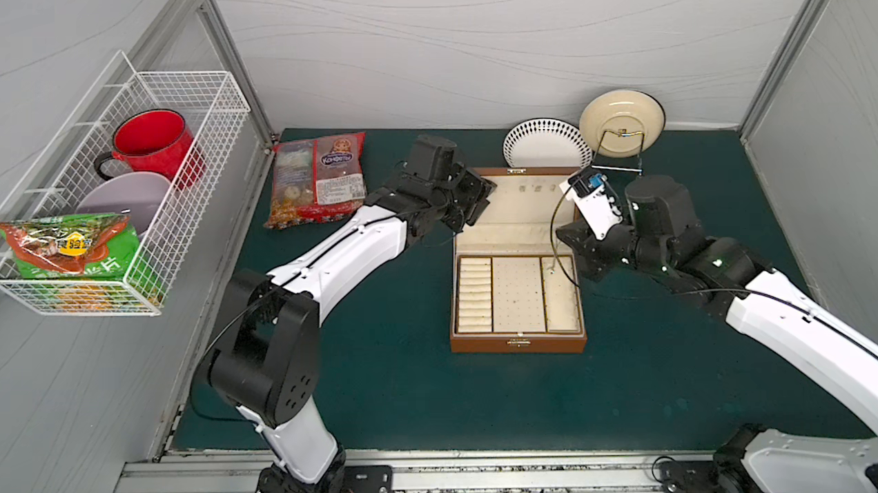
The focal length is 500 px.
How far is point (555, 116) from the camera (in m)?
1.241
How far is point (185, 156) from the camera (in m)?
0.650
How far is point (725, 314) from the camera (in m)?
0.536
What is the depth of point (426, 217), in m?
0.671
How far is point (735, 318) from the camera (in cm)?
52.4
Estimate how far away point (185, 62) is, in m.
0.954
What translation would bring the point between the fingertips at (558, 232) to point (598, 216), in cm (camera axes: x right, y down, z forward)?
3.8, -3.1, -9.9
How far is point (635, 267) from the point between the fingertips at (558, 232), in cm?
14.6
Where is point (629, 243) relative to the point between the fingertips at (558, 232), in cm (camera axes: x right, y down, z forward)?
7.2, 0.1, -12.8
